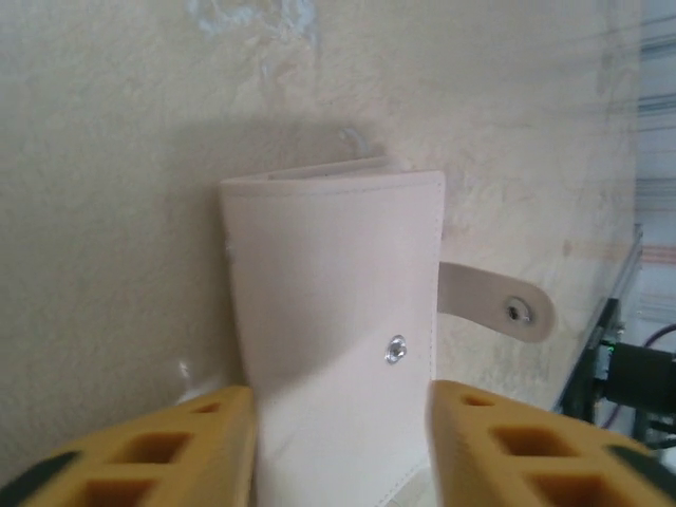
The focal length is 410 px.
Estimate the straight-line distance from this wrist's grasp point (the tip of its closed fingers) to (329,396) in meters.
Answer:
0.014

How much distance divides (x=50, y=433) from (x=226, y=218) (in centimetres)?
5.5

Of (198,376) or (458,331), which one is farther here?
(458,331)

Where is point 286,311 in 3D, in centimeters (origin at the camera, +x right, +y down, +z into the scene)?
(-1.1, 1.4, 9.6)

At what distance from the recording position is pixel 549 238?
11.77 inches

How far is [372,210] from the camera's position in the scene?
0.105 m

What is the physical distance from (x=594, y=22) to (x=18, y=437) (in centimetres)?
44.4

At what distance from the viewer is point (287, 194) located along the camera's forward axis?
3.53 inches

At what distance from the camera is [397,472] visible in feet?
0.434

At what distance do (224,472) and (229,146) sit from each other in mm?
73

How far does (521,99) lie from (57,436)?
261 millimetres

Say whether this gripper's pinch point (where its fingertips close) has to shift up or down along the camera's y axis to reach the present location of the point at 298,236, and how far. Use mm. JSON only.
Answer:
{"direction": "up", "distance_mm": 38}

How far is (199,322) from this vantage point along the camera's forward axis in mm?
101

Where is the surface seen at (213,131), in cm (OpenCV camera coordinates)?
(-2.9, -2.9, 10.0)

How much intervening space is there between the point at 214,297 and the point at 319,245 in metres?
0.031

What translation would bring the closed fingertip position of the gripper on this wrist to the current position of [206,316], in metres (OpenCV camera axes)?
(-0.033, -0.018, 0.009)

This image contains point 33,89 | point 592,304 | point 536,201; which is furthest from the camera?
point 592,304

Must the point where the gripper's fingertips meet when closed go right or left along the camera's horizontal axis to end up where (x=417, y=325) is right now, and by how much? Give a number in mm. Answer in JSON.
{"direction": "right", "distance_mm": 25}

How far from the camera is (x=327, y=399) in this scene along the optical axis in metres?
0.107

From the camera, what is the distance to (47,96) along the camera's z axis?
75mm

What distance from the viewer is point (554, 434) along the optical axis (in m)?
0.069

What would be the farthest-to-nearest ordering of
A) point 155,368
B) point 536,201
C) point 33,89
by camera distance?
point 536,201 > point 155,368 > point 33,89

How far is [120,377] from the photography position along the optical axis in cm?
8.9

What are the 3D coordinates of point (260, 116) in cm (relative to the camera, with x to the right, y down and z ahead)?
(-2.0, -3.6, 10.9)

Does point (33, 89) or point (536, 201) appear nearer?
point (33, 89)

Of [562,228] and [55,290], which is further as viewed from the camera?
[562,228]

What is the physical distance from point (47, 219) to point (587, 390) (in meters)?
0.473
